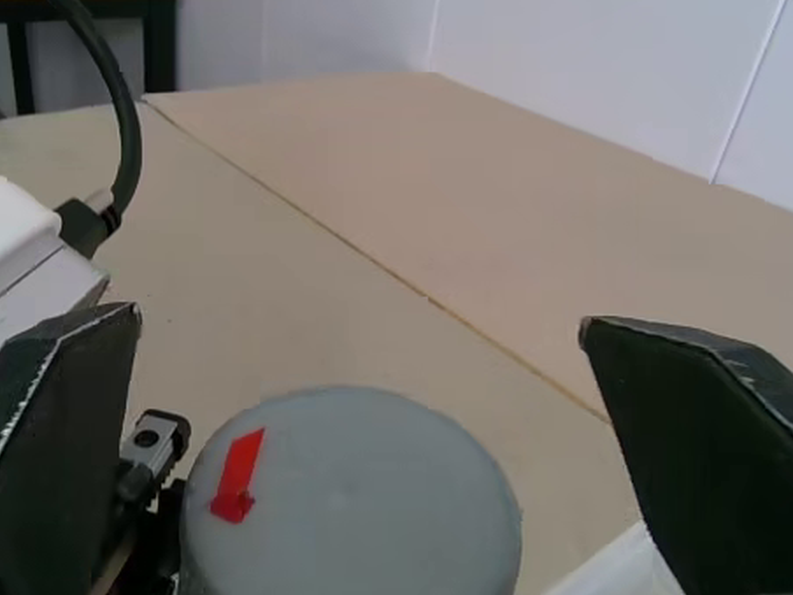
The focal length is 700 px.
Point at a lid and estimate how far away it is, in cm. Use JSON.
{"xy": [351, 508], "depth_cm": 9.4}
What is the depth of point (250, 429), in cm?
10.2
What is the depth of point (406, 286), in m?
0.442
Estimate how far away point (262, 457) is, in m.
0.100
